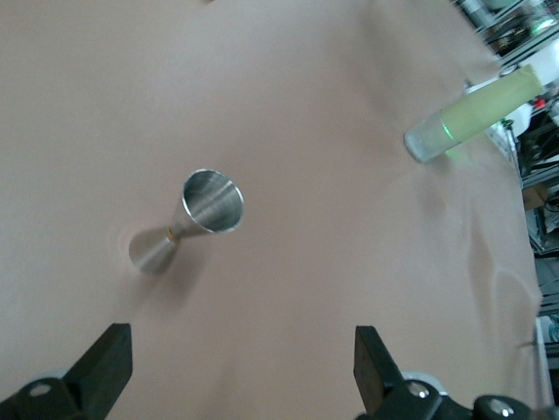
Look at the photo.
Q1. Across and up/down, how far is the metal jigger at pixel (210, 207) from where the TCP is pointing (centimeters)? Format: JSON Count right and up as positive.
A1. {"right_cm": -3.4, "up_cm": 3.8}

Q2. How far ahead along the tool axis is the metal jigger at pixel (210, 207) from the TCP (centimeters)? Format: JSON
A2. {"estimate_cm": 12.7}

